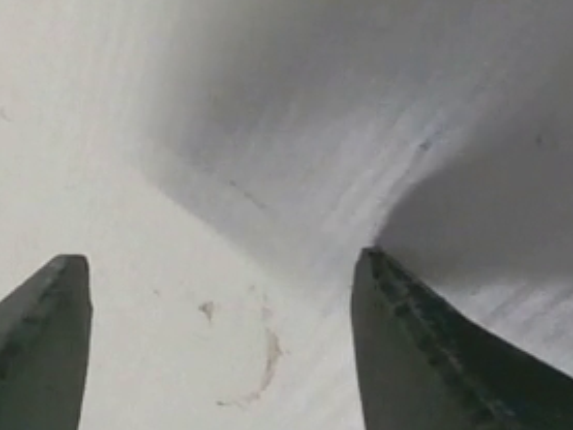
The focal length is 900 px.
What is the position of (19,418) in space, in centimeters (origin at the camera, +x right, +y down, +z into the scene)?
(-2.9, 2.2, 9.5)

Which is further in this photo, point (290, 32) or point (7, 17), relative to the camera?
point (7, 17)

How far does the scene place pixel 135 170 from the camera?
0.175 m

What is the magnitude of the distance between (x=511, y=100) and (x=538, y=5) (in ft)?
0.049

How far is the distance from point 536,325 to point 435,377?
0.059 meters

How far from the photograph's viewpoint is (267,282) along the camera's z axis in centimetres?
17.4

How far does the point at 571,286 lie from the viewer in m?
0.138

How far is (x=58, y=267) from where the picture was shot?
0.439 ft

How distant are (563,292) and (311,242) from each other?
0.145 feet

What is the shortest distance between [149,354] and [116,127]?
6.5cm

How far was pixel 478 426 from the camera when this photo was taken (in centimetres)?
7.9

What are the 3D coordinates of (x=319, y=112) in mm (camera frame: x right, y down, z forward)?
(5, -17, 143)

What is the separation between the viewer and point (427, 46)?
126mm

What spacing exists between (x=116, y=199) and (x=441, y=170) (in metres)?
0.075

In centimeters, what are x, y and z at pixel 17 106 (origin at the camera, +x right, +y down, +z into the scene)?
(-5.7, -2.3, 18.4)

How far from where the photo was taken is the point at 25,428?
98mm

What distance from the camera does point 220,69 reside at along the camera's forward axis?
5.83 inches

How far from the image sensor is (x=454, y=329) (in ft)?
0.350
